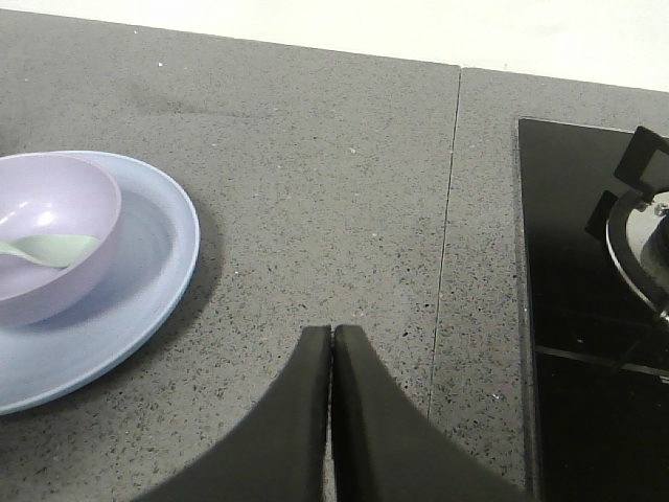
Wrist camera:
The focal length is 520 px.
(1) depth from camera for point (223, 415)
Reply in plain English.
Solution: 11.5 inches, roughly.
(2) Is the distance from the camera to point (483, 256) smaller than the distance from the camera to point (8, 46)? Reply YES or NO.
Solution: YES
(3) Is point (71, 61) nearer the camera than point (234, 207), or is it the reverse? Reply in plain English.
Solution: That would be point (234, 207).
(4) How far is point (525, 307) from me, looking through this camera? Reply in plain English.
Solution: 13.9 inches.
(5) If I'm looking through this camera, how far away is point (402, 339)? Reply in plain English.
Solution: 13.0 inches from the camera.
(6) Please give distance of point (483, 256) from point (71, 61). Reply in plain English.
Solution: I get 20.5 inches.
(7) I'd like to know the distance between point (234, 207) and point (8, 46). Reply in plain English.
Solution: It's about 17.1 inches.
